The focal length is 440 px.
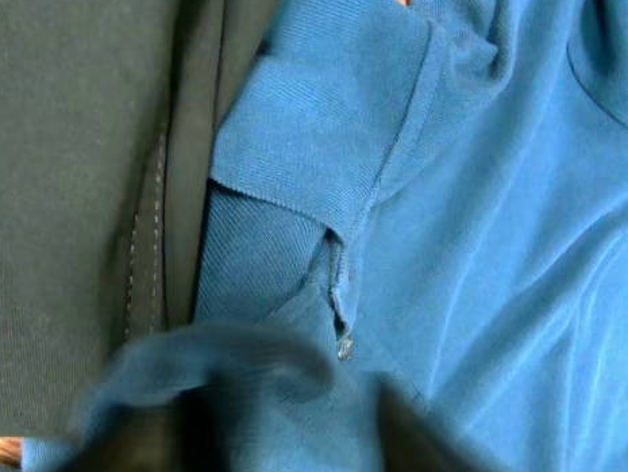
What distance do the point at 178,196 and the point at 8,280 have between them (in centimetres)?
4.3

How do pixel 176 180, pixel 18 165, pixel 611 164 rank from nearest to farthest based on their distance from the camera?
pixel 18 165 → pixel 176 180 → pixel 611 164

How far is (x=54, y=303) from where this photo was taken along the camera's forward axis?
0.273ft

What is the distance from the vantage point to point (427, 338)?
0.238m

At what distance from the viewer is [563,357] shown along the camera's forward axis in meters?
0.290

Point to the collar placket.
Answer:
(341,304)

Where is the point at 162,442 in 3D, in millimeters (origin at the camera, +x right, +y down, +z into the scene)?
(-31, 42, 87)

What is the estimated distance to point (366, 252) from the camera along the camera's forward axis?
0.211 metres

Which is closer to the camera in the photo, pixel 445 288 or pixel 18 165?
pixel 18 165

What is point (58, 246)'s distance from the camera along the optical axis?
3.23 inches

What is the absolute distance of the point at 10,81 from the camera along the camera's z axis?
7.6 centimetres

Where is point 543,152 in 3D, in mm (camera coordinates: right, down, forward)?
(126, -46, 254)

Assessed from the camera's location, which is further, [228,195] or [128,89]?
[228,195]

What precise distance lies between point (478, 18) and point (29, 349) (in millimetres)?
213

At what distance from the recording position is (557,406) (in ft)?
0.977

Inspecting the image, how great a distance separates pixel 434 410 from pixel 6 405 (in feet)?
0.715

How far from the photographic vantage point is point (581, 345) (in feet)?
0.987

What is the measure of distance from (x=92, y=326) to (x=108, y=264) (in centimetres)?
1.3
